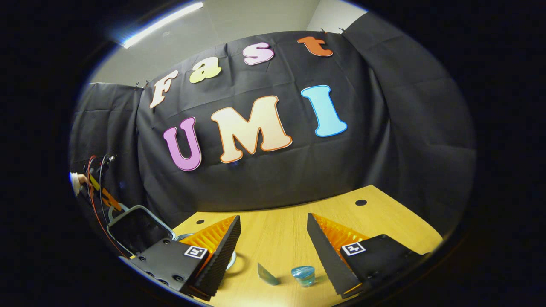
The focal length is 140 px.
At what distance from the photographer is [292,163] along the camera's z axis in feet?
2.127

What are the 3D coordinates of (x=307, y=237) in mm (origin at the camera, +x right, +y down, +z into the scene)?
(129, 335, 417)

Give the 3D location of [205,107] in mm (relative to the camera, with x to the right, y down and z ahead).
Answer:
(-382, -328, 655)

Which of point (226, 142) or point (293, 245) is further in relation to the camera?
point (226, 142)

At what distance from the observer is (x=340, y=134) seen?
1.993 ft

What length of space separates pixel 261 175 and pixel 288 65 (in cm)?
73.5

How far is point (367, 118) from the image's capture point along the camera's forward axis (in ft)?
1.916

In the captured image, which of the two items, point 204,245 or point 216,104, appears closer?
point 204,245

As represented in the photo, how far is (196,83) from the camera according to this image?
25.49 inches

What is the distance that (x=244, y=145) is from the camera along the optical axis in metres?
0.662

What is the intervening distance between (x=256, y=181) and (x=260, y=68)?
0.739 m

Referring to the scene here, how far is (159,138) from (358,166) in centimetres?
122.2

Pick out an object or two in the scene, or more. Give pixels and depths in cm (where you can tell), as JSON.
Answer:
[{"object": "small jar", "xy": [303, 274]}, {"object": "table", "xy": [277, 238], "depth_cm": 44.7}]

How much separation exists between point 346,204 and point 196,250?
65.4 cm

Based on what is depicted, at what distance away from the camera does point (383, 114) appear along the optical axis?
565mm

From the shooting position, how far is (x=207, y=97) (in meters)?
0.654

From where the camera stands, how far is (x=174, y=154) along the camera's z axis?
0.668m

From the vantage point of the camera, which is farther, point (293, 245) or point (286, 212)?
point (286, 212)
